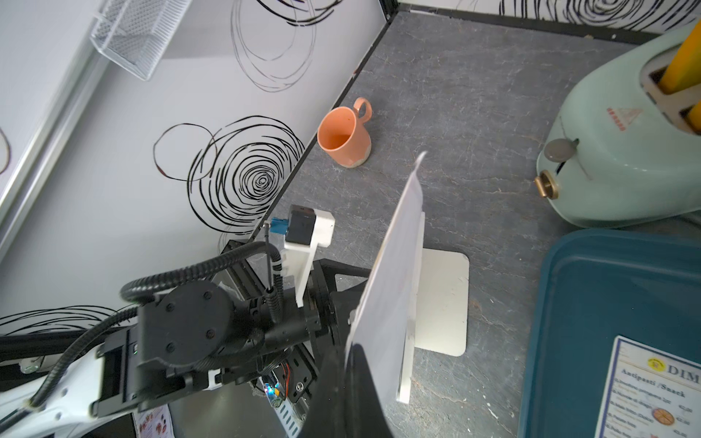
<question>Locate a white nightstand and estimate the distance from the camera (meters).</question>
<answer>I can't spot any white nightstand.</answer>
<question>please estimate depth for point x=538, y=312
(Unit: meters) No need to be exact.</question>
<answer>0.29 m</answer>
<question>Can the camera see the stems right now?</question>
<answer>no</answer>
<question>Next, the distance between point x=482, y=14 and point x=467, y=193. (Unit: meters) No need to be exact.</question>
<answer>0.37 m</answer>
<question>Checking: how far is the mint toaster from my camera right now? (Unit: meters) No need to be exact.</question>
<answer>0.22 m</answer>
